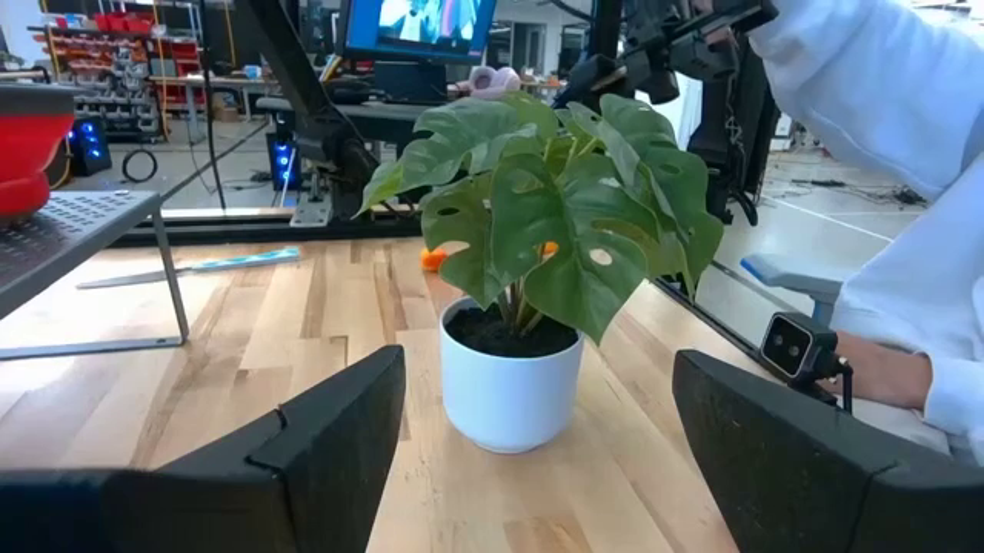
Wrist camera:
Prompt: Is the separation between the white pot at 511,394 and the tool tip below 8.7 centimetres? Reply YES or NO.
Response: NO

